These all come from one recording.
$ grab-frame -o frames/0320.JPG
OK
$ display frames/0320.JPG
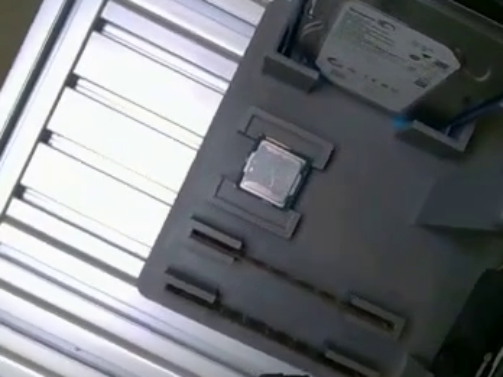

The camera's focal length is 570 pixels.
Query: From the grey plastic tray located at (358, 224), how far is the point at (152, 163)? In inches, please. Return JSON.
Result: {"estimate_in": 5.4}
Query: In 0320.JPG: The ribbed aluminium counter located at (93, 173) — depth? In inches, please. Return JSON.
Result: {"estimate_in": 14.4}
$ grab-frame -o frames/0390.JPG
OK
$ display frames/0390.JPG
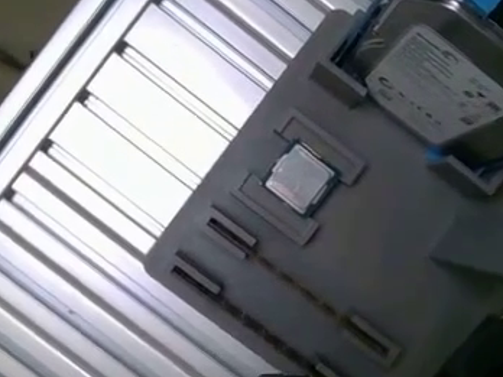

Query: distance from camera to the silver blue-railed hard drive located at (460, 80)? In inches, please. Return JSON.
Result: {"estimate_in": 10.4}
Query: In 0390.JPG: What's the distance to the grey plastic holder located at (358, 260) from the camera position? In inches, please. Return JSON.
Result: {"estimate_in": 14.1}
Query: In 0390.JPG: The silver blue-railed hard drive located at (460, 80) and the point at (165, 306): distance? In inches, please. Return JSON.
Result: {"estimate_in": 8.6}
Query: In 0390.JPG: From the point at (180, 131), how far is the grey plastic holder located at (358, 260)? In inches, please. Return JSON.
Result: {"estimate_in": 5.5}
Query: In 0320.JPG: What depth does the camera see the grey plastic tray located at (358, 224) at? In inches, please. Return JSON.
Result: {"estimate_in": 14.1}
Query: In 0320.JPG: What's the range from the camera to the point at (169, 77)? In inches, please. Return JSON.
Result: {"estimate_in": 14.5}
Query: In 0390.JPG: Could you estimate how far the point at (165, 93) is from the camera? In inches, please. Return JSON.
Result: {"estimate_in": 14.5}
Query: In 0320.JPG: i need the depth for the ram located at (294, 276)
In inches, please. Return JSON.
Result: {"estimate_in": 14.0}
